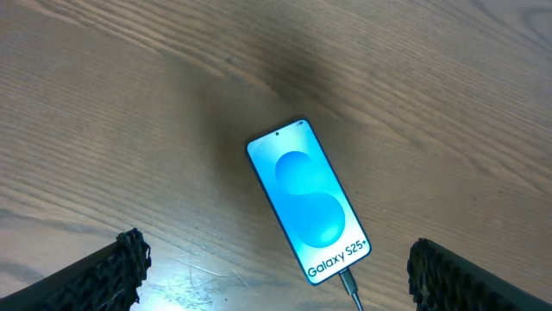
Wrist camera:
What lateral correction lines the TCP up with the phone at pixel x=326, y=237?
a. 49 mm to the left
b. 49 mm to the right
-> b.
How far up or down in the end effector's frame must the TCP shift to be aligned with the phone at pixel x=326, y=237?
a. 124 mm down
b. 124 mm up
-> a.
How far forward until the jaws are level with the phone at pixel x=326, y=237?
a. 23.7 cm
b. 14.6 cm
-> b.
